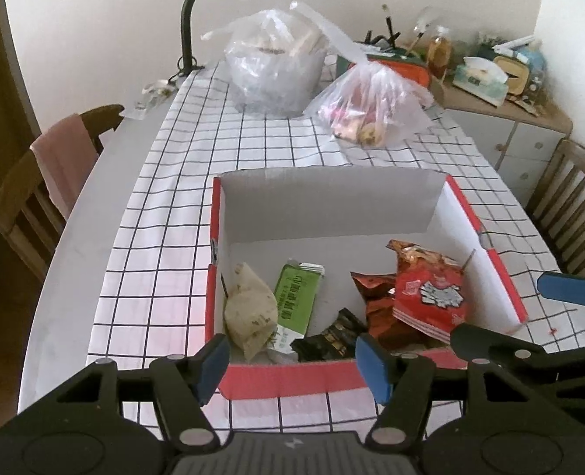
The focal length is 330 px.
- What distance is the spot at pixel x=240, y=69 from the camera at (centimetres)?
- 58.3 cm
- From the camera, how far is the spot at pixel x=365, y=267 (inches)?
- 15.4 in
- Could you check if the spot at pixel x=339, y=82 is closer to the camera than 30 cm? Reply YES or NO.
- NO
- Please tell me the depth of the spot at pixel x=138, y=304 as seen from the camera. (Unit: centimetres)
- 34.4 cm
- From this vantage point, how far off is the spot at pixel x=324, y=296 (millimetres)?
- 361 mm
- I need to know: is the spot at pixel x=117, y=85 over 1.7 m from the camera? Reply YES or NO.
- NO
